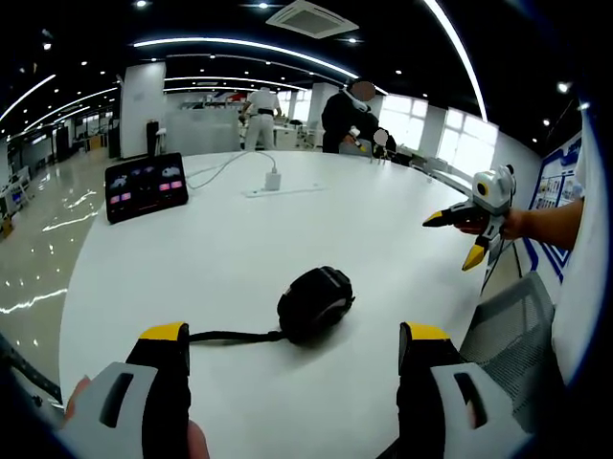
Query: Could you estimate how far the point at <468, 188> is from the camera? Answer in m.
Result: 2.20 metres.
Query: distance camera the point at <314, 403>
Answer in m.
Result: 0.15 metres.
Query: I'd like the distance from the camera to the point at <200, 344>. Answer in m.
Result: 0.19 metres.
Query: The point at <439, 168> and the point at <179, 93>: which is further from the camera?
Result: The point at <179, 93>.
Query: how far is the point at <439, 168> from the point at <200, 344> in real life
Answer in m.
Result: 4.62 metres.
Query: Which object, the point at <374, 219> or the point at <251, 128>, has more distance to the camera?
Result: The point at <251, 128>.
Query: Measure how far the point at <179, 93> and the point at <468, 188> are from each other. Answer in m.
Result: 7.70 metres.
